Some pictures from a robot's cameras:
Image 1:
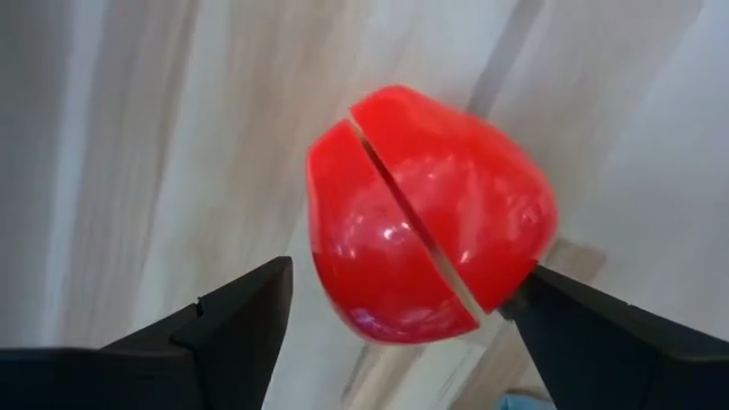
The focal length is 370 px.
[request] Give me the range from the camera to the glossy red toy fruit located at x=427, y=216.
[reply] About 0.074 m.
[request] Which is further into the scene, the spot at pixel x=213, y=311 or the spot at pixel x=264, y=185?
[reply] The spot at pixel x=264, y=185.
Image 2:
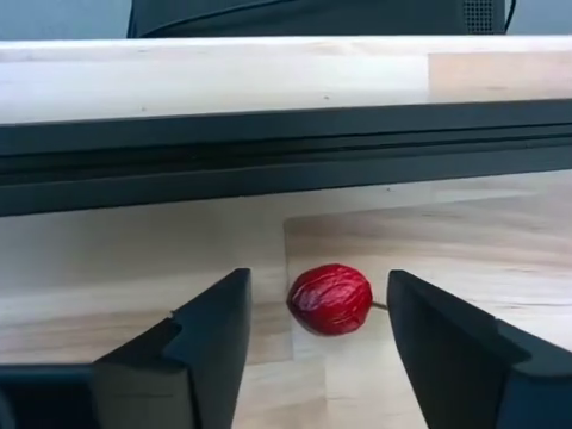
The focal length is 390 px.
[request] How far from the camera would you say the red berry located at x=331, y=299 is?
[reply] About 0.104 m.
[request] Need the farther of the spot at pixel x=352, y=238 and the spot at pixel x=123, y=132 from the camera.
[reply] The spot at pixel x=352, y=238.
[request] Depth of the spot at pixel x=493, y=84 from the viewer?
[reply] About 0.116 m.
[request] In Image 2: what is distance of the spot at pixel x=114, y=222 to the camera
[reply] About 0.106 m.
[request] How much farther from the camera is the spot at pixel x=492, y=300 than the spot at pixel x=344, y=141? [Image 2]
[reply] About 0.034 m.
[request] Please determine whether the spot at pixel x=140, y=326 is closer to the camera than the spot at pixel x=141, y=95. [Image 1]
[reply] Nope.
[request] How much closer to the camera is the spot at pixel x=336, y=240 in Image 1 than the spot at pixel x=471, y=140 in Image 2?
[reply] 0.026 m.
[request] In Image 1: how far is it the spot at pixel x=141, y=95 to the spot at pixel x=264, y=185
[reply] About 0.043 m.
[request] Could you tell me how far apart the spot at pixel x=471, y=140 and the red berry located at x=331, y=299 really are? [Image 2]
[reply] About 0.057 m.
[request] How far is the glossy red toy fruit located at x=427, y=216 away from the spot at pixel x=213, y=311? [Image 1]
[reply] About 0.045 m.
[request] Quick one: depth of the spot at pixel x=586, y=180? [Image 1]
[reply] About 0.123 m.
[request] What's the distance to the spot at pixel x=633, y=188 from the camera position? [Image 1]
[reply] About 0.125 m.
